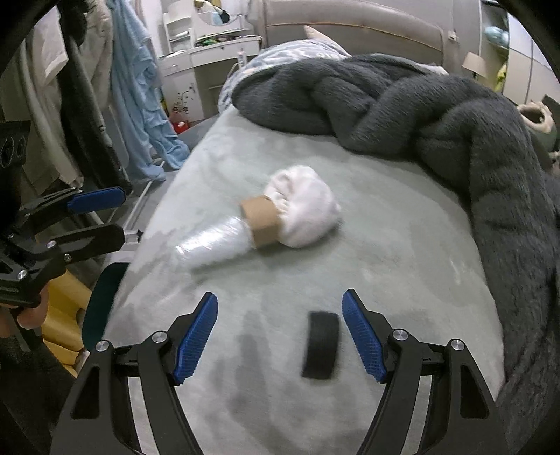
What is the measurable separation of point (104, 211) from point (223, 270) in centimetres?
107.2

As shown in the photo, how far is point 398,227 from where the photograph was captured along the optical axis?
0.634ft

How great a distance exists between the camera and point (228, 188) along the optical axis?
25.1 cm

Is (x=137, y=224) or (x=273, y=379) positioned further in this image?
(x=137, y=224)

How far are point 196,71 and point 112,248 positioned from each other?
5.388ft

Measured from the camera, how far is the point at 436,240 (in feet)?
0.587

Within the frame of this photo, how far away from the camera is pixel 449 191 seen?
0.744 feet

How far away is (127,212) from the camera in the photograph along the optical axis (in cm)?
92.9

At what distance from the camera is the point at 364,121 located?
260 millimetres

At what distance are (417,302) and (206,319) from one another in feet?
0.514

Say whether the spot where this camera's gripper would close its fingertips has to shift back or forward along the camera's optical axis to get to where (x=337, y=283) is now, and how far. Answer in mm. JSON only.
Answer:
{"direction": "forward", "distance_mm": 34}

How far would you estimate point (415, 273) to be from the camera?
16.0cm

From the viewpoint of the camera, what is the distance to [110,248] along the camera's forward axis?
10.4cm

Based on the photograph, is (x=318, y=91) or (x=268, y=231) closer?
(x=268, y=231)

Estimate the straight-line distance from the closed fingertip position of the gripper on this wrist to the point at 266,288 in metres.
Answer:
0.038

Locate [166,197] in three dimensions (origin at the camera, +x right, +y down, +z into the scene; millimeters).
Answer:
(-163, -55, 277)

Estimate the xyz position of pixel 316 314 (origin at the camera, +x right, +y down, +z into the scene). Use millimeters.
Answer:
(26, 54, 140)

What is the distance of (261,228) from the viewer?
156mm

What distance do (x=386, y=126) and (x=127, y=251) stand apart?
3.278 ft

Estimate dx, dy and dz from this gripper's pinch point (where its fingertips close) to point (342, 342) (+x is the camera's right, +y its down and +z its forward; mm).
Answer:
(43, 38, 4)

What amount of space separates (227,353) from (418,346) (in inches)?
4.82

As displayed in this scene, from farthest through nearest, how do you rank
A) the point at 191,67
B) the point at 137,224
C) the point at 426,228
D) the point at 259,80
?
1. the point at 191,67
2. the point at 137,224
3. the point at 259,80
4. the point at 426,228

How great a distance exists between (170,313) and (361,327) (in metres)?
0.147

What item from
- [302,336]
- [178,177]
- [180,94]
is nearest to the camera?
[302,336]

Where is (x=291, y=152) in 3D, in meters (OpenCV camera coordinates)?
(0.017, -0.121, 0.295)

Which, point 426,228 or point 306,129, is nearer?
point 426,228

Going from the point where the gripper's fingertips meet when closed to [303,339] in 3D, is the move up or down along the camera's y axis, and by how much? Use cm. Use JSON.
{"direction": "down", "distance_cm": 3.6}
